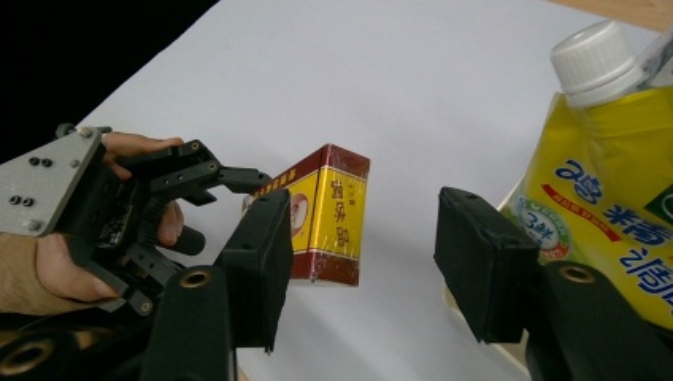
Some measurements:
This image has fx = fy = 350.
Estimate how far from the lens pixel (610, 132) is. 0.117 m, roughly.
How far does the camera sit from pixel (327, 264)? Its depth is about 0.142 m.
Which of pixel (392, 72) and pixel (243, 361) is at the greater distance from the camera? My answer is pixel (392, 72).
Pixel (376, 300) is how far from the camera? Roughly 0.302 m from the viewpoint.
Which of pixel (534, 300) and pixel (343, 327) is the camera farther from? Pixel (343, 327), it's more distant.
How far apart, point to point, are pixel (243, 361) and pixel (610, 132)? Straight line: 0.314 m.
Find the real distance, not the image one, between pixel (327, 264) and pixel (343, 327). They're about 0.182 m apart.
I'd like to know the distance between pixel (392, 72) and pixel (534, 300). I get 0.378 m.
